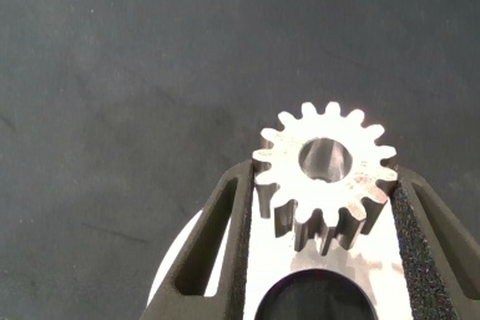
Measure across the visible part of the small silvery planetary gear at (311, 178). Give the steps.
Real span ≈ 3.8 cm
Opposite edges: (256, 181), (395, 174)
Span in pixels = sqrt((395 - 256)^2 + (181 - 174)^2) = 139 px
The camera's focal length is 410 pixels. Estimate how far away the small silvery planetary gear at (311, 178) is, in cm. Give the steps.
Depth = focal length * real span / span in pixels = 410 * 3.8 / 139 = 11.2 cm
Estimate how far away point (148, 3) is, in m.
0.207
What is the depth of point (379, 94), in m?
0.197
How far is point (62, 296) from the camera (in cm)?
17.2
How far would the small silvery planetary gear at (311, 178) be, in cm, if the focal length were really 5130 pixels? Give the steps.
Depth = focal length * real span / span in pixels = 5130 * 3.8 / 139 = 140.2 cm
